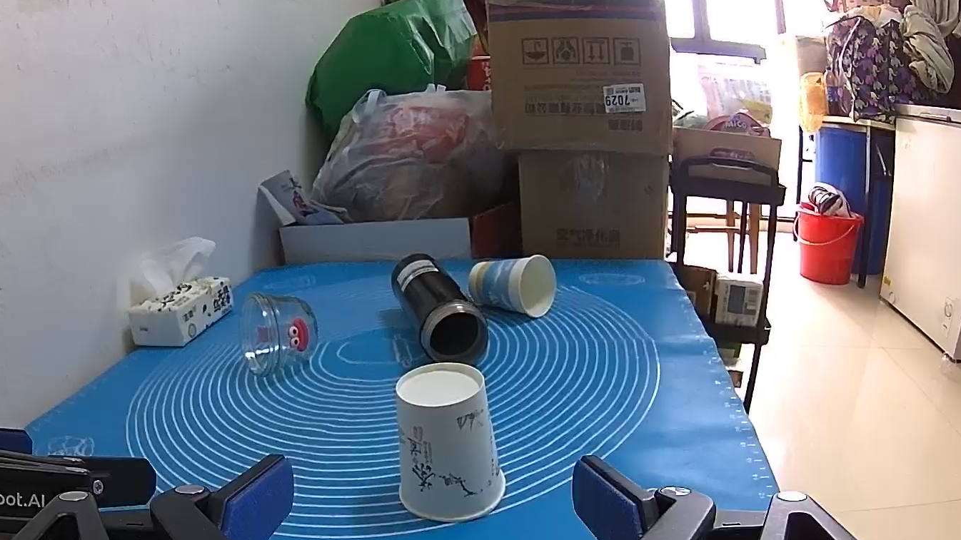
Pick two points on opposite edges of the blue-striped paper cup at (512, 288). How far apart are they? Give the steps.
True span ≈ 6.1 cm
Endpoints: (509, 259), (515, 312)
Span in the image = √((515 - 509)² + (312 - 259)²) = 53 px
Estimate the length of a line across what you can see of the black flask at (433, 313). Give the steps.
True span ≈ 5.4 cm
Endpoints: (415, 323), (468, 297)
Span in the image = √((468 - 415)² + (323 - 297)²) = 59 px
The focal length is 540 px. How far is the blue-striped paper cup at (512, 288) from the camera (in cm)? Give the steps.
Depth = focal length · true span / span in the image = 540 · 6.1 / 53 = 62.2 cm
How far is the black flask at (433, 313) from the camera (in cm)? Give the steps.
Depth = focal length · true span / span in the image = 540 · 5.4 / 59 = 49.4 cm
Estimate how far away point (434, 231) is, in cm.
85.0
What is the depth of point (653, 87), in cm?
64.0
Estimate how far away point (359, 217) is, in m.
0.92
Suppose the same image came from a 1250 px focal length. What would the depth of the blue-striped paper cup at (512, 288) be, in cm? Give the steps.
Depth = focal length · true span / span in the image = 1250 · 6.1 / 53 = 143.9 cm
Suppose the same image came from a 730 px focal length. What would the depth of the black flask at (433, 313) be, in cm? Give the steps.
Depth = focal length · true span / span in the image = 730 · 5.4 / 59 = 66.8 cm
